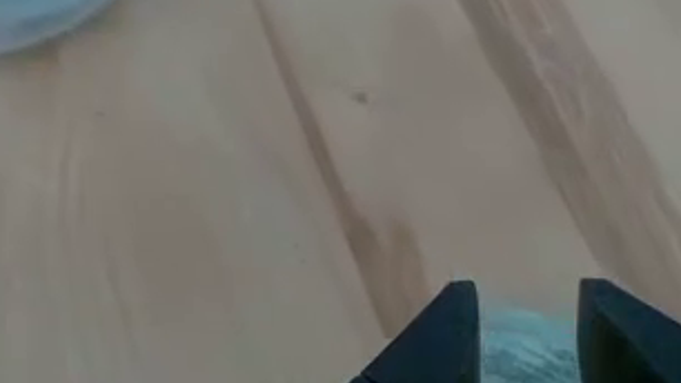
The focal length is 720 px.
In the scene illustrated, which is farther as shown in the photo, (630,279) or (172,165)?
(172,165)

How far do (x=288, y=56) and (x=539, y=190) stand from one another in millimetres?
67

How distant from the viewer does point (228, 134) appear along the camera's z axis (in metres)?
0.167

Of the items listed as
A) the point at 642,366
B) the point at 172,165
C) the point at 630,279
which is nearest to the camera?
the point at 642,366

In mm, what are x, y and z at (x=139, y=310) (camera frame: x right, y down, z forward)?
(-39, 24, 153)

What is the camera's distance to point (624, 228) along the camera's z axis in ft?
0.488

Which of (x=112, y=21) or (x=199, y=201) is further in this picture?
(x=112, y=21)

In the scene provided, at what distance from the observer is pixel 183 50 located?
17.7cm

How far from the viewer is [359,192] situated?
15.8 cm

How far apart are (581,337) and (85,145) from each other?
11.7 centimetres

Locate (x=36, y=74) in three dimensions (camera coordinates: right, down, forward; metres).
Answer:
(-0.069, -0.027, 0.177)

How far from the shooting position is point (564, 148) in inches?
6.20

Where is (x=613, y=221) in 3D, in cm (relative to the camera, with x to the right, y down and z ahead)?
(5.9, 0.7, 14.9)

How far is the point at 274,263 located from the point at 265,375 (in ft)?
0.074

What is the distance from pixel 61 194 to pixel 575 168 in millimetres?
111

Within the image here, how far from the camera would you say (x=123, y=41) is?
179mm

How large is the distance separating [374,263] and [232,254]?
1.16 inches

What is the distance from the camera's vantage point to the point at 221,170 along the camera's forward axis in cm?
16.3

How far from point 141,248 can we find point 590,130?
101 millimetres

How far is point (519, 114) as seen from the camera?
0.162 meters

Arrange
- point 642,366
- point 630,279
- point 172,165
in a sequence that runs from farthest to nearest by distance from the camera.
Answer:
point 172,165 > point 630,279 > point 642,366

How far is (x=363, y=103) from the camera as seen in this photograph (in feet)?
0.546
